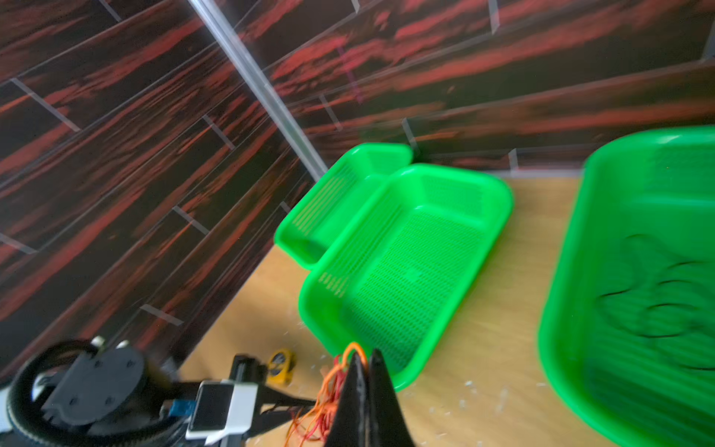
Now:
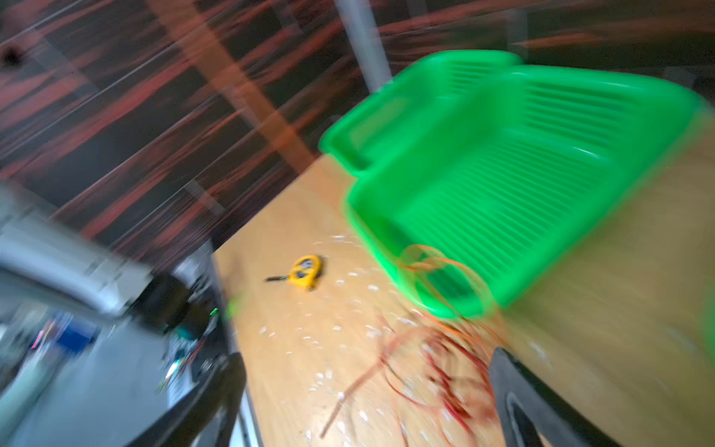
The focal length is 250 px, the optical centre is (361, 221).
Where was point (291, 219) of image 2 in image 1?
[256, 314]
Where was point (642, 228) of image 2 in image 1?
[512, 272]
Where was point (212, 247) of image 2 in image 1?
[175, 365]
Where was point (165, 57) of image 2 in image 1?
[111, 198]
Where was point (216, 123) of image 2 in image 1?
[168, 241]
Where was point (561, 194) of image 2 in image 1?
[460, 254]
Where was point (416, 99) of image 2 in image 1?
[347, 183]
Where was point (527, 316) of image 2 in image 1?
[454, 361]
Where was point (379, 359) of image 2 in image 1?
hidden
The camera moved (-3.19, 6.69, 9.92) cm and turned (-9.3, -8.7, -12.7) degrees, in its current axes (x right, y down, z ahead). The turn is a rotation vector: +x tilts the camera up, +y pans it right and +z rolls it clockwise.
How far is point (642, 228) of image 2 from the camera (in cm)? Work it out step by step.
Same point in image 1: (512, 272)
Lens distortion: small
Without the rotation = (512, 272) rotated by (9.3, 8.7, 12.7) degrees = (551, 273)
Disparity in x = 551 - 642 = -91 px
Pixels from centre = 551 - 361 = 190 px
Depth = (focal length * move right - pixels from centre * move ahead) / disparity = (250 * (-3.19) - 190 * 9.92) / (-91) = (-797.5 - 1884.8) / (-91) = -2682.3 / (-91) = 29.5 cm
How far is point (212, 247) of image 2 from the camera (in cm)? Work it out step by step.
Same point in image 1: (175, 365)
Lens distortion: small, but non-square pixels can throw off triangulation
Estimated depth ≈ 72.0 cm
